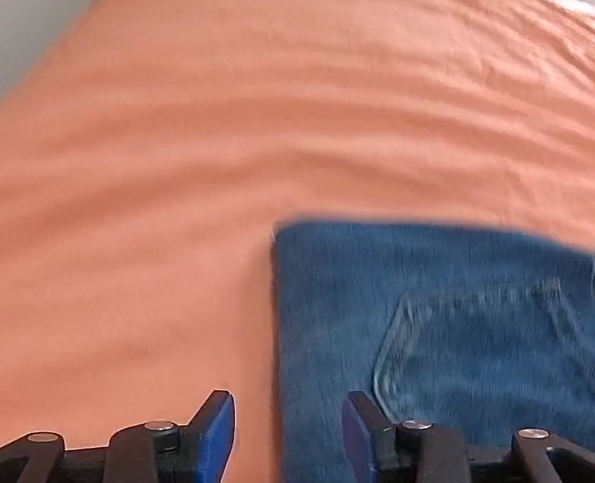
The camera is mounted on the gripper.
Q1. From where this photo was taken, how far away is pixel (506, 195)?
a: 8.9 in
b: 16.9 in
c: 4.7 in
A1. b: 16.9 in

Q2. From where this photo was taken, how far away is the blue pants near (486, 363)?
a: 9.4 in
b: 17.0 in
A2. a: 9.4 in

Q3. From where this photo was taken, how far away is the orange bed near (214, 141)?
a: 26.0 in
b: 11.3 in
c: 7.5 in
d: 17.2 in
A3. d: 17.2 in

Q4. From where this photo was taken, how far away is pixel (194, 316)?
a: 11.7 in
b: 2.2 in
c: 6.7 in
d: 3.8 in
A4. a: 11.7 in

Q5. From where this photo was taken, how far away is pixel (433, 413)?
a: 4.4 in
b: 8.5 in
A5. b: 8.5 in

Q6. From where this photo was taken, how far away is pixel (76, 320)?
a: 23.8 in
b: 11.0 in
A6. b: 11.0 in

